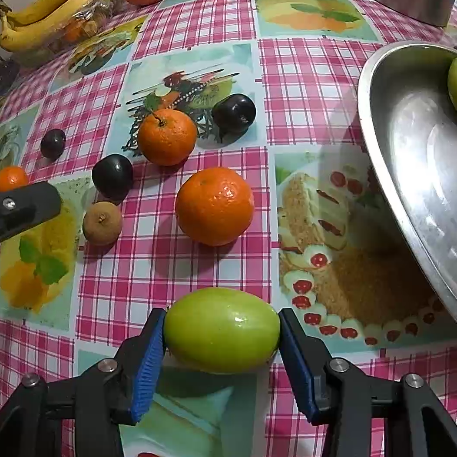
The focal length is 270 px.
Query: will need to grip the green fruit at (x=222, y=329), how wide is it
Result: around 5 cm
Query: How far off is the green fruit at (x=222, y=329) from whoever took this picture?
Result: around 10 cm
